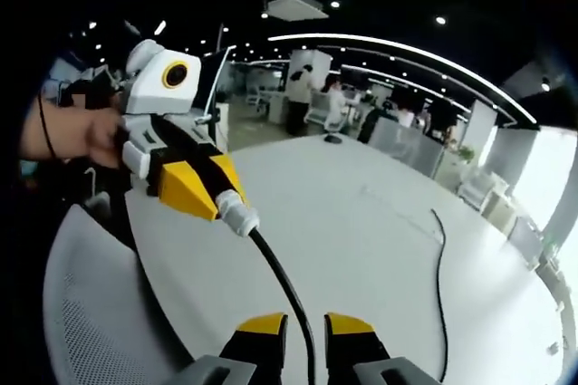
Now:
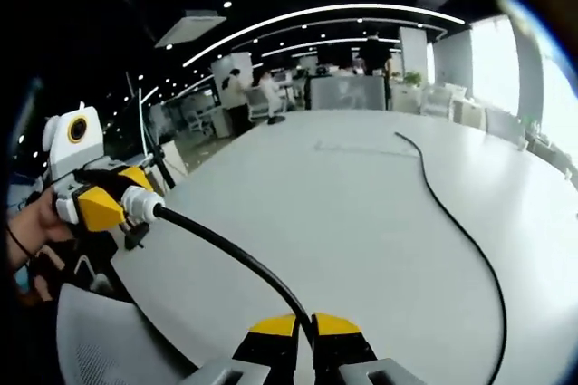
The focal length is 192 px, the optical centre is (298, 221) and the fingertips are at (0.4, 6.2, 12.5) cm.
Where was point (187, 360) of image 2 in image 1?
[172, 330]
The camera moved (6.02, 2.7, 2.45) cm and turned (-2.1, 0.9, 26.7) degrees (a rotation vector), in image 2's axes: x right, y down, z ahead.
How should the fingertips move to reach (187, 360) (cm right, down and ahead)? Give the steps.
In image 1: (172, 330)
Lens distortion: too large to triangulate
Estimated depth: about 17.7 cm
Right of the camera: about -15.2 cm
Down from the camera: about 18.9 cm
From the fingertips = (right, down, depth) - fingertips = (-15.2, 18.9, 17.7) - (0.4, 6.2, 12.5) = (-15.6, 12.7, 5.2) cm
Between the fingers? no
